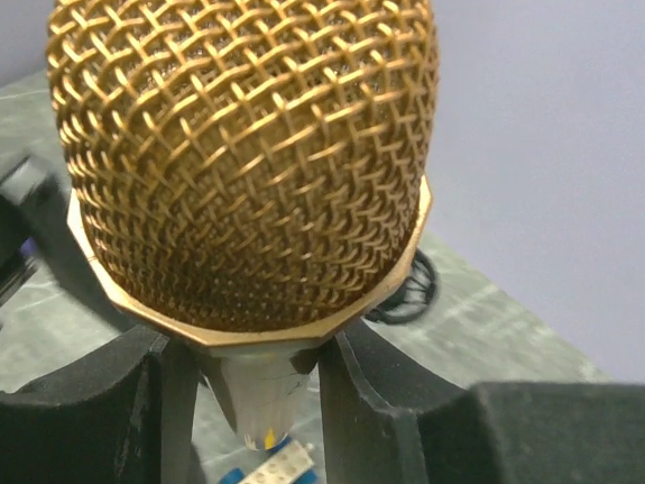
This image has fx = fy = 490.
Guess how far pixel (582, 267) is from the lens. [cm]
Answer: Roughly 64.5 centimeters from the viewpoint.
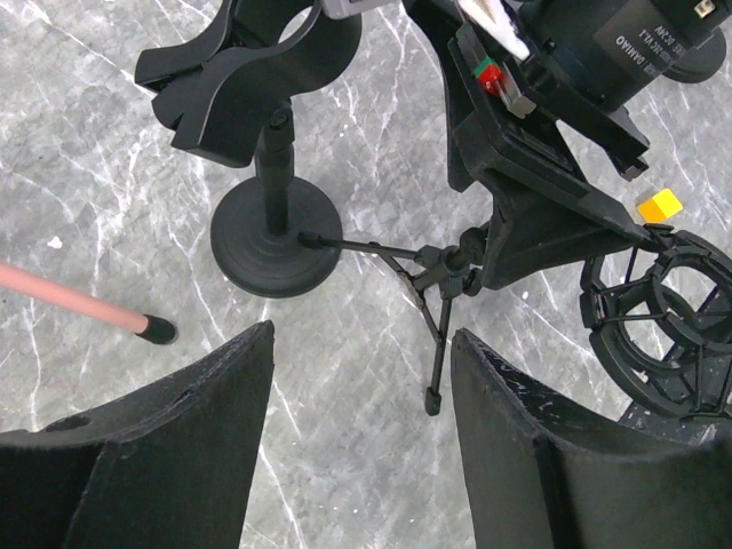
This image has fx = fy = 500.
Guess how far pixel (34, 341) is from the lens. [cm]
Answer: Roughly 37.6 centimeters from the viewpoint.
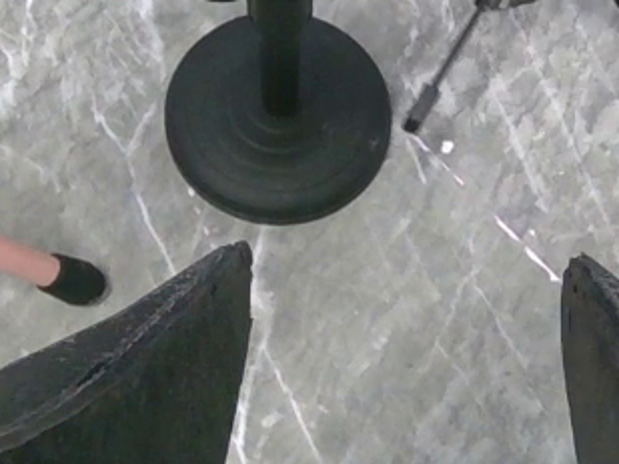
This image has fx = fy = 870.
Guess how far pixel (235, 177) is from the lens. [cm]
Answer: Roughly 41.6 centimeters from the viewpoint.
